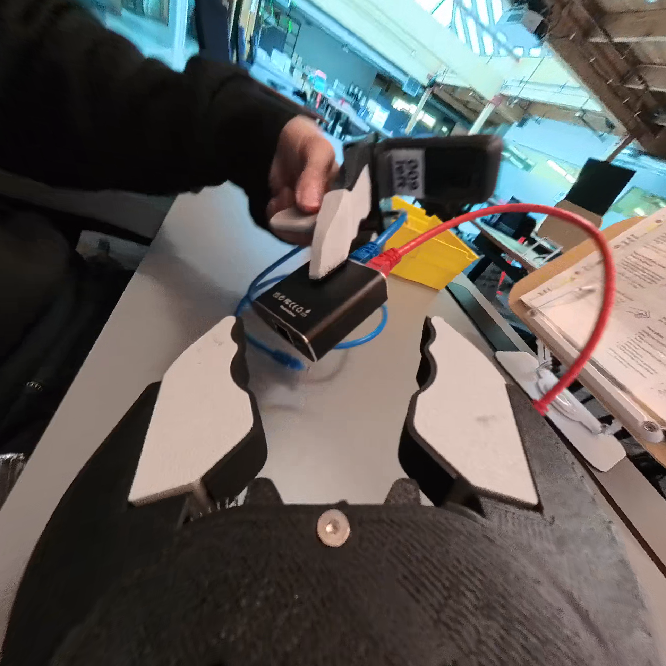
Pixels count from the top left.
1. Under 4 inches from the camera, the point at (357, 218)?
nope
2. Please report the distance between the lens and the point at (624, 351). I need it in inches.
Depth: 15 inches.
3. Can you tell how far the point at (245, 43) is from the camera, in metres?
The depth is 3.73 metres.
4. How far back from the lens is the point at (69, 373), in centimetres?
Looks like 24 centimetres.
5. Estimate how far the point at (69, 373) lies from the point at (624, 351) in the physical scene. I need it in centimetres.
My estimate is 62 centimetres.
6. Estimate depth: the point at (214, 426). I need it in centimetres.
I'd say 7 centimetres.
